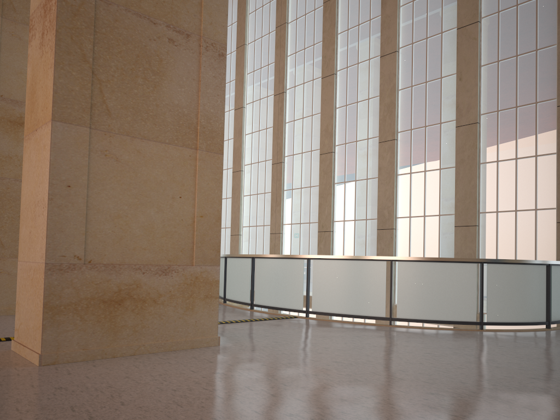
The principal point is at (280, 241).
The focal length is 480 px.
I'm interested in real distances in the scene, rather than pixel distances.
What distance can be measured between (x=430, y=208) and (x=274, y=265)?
22.4ft

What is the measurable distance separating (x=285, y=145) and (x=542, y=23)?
39.4ft

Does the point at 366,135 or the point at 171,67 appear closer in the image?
the point at 171,67

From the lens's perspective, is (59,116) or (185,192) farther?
(185,192)

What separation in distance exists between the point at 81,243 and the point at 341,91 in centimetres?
1655

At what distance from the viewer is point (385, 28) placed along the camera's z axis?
1946 cm

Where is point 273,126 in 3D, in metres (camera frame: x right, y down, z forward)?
(-0.35, -5.84, 24.45)

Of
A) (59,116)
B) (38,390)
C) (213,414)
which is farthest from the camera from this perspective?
(59,116)

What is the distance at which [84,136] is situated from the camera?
7.31 meters

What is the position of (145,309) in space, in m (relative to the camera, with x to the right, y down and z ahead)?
(-2.21, 1.12, 7.93)

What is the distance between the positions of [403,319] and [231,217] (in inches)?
630

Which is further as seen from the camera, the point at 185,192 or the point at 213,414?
the point at 185,192

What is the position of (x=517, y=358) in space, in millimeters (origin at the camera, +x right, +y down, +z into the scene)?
(4098, 2018, 8365)

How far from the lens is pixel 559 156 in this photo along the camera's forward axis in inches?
569

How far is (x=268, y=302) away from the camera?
1464cm

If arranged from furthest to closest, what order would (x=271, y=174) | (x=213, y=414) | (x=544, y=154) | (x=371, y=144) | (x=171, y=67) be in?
1. (x=271, y=174)
2. (x=371, y=144)
3. (x=544, y=154)
4. (x=171, y=67)
5. (x=213, y=414)

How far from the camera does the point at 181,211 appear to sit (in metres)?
8.44

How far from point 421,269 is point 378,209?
7.45 m

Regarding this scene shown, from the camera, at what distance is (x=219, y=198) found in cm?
892

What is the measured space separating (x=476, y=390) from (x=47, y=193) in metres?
6.42

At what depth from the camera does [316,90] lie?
22.5m

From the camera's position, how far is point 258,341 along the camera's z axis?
30.9ft

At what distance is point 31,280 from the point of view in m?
7.35
